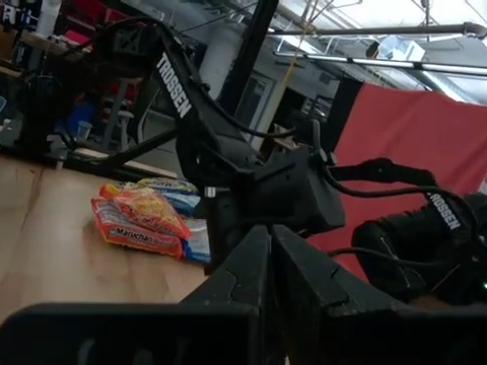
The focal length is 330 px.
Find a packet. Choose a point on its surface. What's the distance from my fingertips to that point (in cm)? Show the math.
Where the fingertips would meet: pixel (274, 242), depth ≈ 11.0 cm
Packet: pixel (123, 233), depth ≈ 46.3 cm
Ahead = object depth - fingertip depth = 46.3 - 11.0 = 35.3 cm
Right of the fingertips ≈ -18.0 cm
Down from the fingertips ≈ 4.9 cm
Distance = √(ahead² + right² + down²) = √(35.3² + (-18.0)² + 4.9²) = 39.9 cm
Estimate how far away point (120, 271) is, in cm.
41.9
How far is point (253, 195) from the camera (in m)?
0.29
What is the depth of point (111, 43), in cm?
43.4
